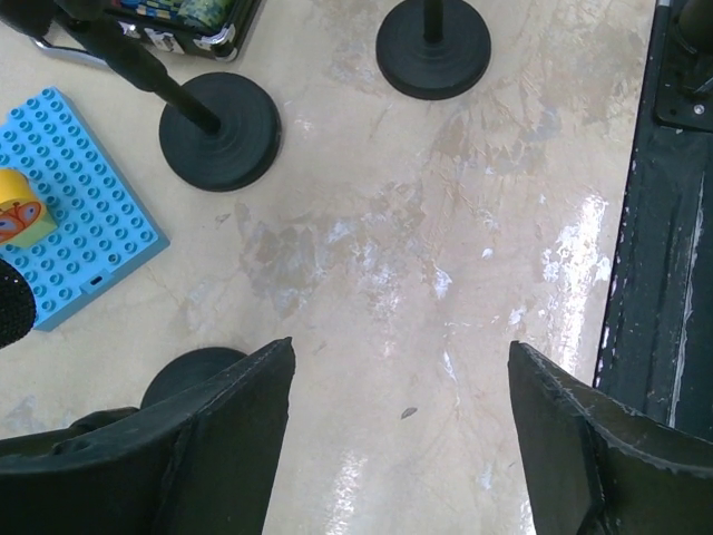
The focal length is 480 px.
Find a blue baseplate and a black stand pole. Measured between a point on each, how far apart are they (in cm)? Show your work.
Blue baseplate: pixel (105, 240), depth ≈ 40.4 cm
Black stand pole: pixel (433, 39), depth ≈ 44.2 cm
Difference across the image ≈ 33.8 cm
Depth difference = 44.2 - 40.4 = 3.8 cm
Distance = √(difference across the image² + depth difference²) = √(33.8² + 3.8²) = 34.0 cm
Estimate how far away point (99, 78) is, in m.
0.465
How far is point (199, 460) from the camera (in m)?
0.084
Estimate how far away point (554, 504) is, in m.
0.099
